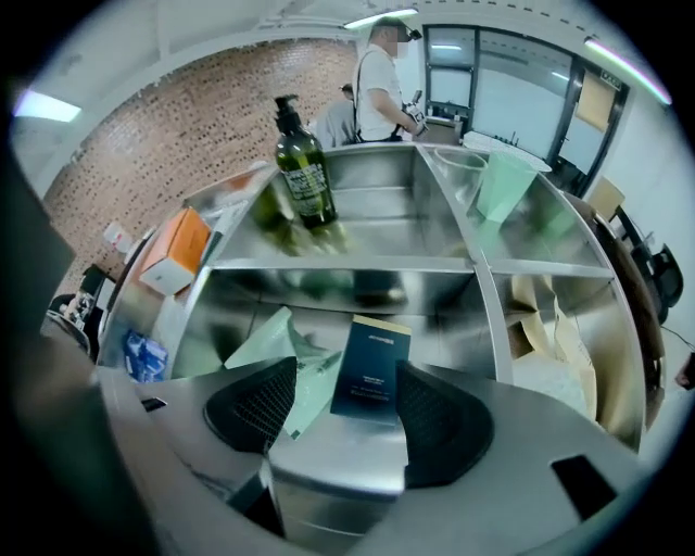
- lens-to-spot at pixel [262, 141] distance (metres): 2.53
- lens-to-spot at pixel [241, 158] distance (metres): 2.45
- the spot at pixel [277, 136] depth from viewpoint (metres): 2.68
